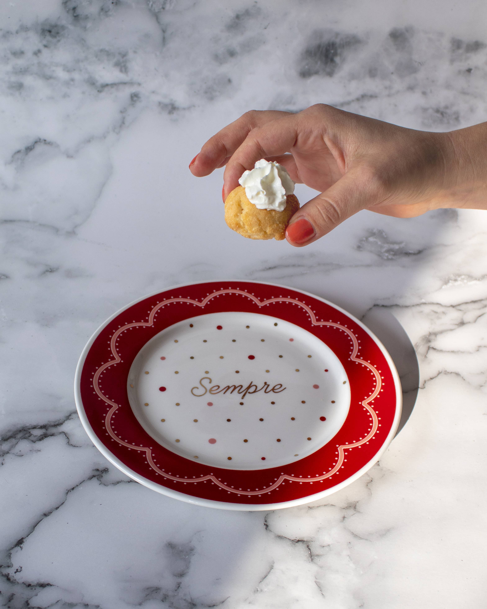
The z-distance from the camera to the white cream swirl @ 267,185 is four hundred thirty-two millimetres.
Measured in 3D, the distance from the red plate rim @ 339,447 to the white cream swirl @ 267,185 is one hundred fifty-six millimetres.
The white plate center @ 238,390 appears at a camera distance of four hundred fifty-nine millimetres.
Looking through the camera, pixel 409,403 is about four hundred sixty-four millimetres away.
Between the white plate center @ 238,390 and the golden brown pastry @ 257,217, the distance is one hundred eight millimetres.
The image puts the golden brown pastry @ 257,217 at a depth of four hundred thirty-seven millimetres.
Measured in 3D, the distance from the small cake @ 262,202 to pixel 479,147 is one hundred fifty-two millimetres.
